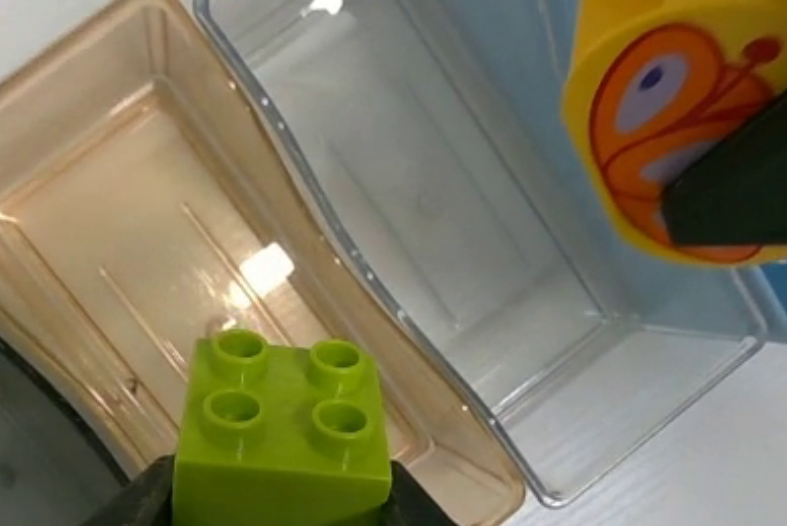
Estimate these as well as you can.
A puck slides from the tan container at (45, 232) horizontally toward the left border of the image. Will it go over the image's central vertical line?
no

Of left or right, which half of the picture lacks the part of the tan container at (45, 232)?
right

